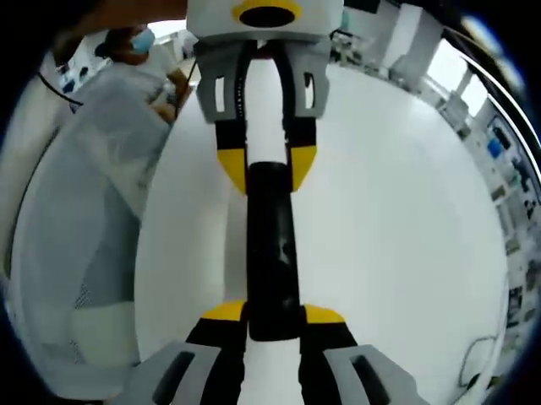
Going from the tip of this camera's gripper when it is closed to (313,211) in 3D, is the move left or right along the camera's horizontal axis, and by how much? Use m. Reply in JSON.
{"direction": "right", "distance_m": 0.040}

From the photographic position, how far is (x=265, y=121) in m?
0.285

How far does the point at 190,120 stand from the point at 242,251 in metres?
0.268

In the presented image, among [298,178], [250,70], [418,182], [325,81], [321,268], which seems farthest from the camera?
[250,70]

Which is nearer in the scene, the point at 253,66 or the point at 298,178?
the point at 298,178

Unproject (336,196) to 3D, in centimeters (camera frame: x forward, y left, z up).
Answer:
(22.9, -8.7, 2.7)

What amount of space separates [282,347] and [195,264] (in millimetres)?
131

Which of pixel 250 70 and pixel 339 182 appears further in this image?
pixel 250 70

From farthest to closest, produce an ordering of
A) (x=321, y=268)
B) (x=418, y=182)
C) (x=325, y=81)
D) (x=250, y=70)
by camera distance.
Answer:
(x=250, y=70)
(x=418, y=182)
(x=321, y=268)
(x=325, y=81)

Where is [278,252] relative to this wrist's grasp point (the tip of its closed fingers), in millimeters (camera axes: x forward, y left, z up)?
(-3, 7, 29)

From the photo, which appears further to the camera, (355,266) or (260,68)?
(260,68)

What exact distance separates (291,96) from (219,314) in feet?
0.495

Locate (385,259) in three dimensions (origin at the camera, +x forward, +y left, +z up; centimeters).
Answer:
(19.7, -15.1, -5.8)

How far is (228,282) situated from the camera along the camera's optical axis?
0.579 ft

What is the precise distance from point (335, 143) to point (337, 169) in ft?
0.192

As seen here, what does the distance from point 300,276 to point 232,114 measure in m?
0.168

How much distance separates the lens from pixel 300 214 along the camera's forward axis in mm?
214

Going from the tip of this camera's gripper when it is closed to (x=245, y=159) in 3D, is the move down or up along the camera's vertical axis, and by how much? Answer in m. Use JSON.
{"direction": "up", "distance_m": 0.101}

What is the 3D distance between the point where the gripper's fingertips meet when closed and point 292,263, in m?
0.021

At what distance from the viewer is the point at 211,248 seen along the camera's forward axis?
190 millimetres

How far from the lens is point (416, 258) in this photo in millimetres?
199

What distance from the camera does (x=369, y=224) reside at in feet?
0.706

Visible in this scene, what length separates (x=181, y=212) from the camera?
0.204 m

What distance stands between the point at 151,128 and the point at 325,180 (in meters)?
0.302

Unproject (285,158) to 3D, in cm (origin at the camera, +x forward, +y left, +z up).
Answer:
(25.0, -2.0, 8.4)

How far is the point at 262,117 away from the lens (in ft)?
0.949

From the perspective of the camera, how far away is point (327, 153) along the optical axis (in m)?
0.262
